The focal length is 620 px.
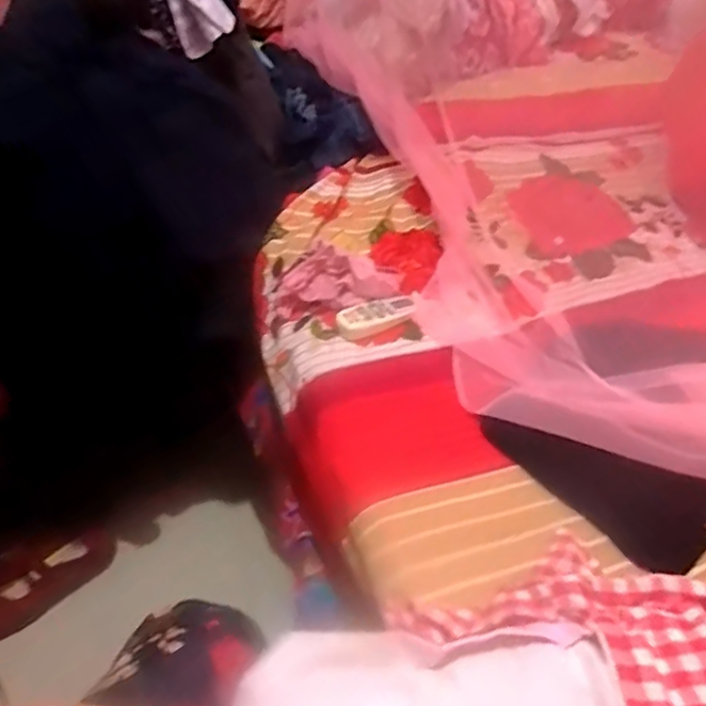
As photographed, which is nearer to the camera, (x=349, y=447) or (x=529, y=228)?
(x=349, y=447)

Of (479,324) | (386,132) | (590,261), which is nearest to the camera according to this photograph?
(479,324)

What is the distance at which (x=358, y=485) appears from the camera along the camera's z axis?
0.622 metres

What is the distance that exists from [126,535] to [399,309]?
2.045ft

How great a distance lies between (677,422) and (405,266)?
386 millimetres

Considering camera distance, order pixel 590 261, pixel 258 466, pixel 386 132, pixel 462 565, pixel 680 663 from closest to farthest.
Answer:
pixel 680 663, pixel 462 565, pixel 590 261, pixel 386 132, pixel 258 466

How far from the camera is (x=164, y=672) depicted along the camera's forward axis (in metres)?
0.497

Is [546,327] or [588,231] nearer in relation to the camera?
[546,327]

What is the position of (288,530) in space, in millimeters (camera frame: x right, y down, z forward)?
(-80, 221, 793)

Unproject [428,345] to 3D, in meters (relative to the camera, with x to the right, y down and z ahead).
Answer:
(0.090, -0.010, 0.732)

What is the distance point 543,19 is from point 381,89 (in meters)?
0.663

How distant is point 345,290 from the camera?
764mm

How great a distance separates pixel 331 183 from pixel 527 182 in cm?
32.1

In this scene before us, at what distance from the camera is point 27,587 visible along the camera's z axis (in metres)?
0.987

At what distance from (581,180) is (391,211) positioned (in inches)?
13.50

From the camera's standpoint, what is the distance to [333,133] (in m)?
0.991

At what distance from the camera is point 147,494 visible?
1.050 m

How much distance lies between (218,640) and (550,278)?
57.0 centimetres

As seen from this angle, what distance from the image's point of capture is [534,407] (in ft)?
2.094

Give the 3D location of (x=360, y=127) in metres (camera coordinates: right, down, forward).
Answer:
(0.014, -0.369, 0.990)

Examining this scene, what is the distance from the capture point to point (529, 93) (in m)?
1.335

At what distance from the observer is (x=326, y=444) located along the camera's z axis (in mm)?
652
